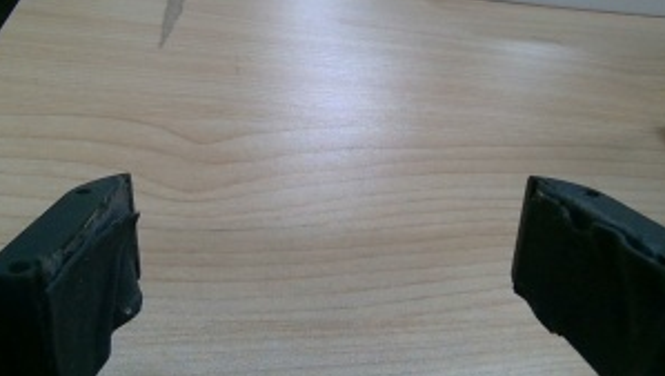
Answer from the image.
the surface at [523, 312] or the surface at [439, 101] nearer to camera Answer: That's the surface at [523, 312].
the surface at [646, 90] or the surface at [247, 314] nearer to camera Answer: That's the surface at [247, 314].
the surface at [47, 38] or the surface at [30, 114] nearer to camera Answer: That's the surface at [30, 114].
